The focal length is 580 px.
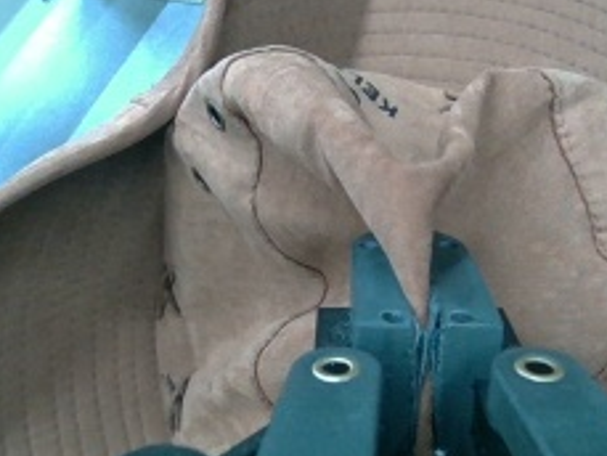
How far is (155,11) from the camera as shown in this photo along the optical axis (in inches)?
72.98

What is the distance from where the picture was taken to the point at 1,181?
5.721 feet

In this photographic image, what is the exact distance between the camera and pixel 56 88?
1.858 meters

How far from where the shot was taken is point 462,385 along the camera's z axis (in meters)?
0.080

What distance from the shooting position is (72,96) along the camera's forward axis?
1.811 metres
